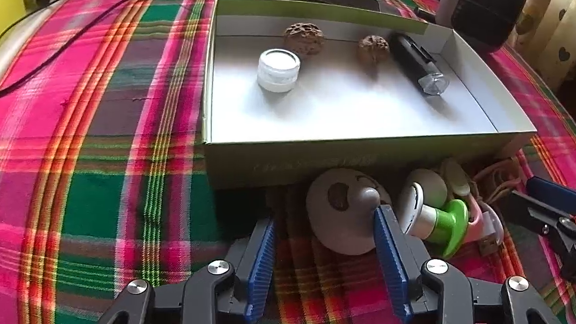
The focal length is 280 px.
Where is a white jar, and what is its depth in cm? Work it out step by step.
Location: (279, 70)
Endpoints: (257, 66), (298, 74)
Size in the image = √((298 − 257)² + (74 − 66)²) = 42 px
Actual size ≈ 2.7 cm
Depth = focal length × actual size / size in the image = 280 × 2.7 / 42 = 18.0 cm
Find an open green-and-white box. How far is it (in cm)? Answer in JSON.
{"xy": [358, 146], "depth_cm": 12.8}
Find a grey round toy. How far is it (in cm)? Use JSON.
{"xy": [344, 210], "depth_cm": 11.9}
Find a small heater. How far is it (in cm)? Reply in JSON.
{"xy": [485, 0], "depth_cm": 28.9}
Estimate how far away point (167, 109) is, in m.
0.154
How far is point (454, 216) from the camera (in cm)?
12.7
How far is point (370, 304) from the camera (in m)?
0.114
